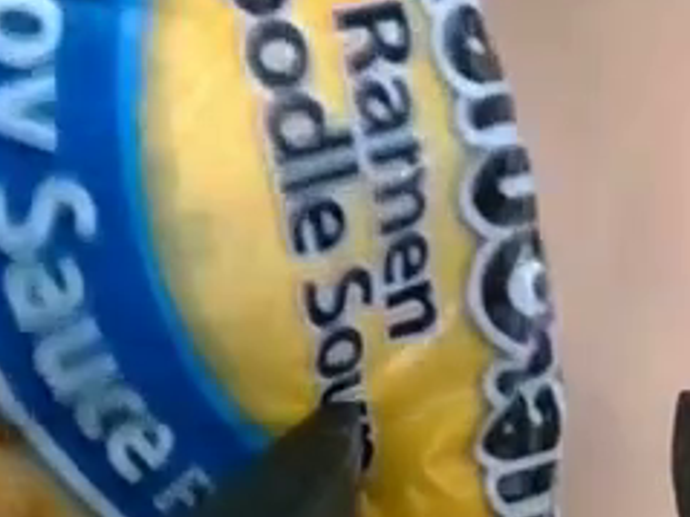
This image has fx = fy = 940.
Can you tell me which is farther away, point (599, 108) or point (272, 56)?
Farther: point (599, 108)
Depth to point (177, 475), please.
Point (177, 475) sits about 100 mm away.
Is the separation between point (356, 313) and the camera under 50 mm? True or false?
false
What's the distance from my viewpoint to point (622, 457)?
It's 134 mm away.
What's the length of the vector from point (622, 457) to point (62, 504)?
roughly 78 mm
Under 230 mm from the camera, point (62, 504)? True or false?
true
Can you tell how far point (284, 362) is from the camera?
Estimated at 98 mm.
